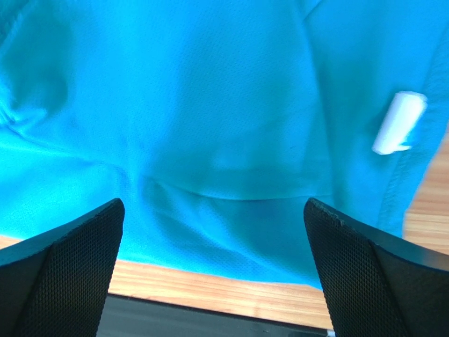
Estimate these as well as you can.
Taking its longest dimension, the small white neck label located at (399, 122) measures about 30 mm.
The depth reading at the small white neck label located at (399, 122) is 134 mm.
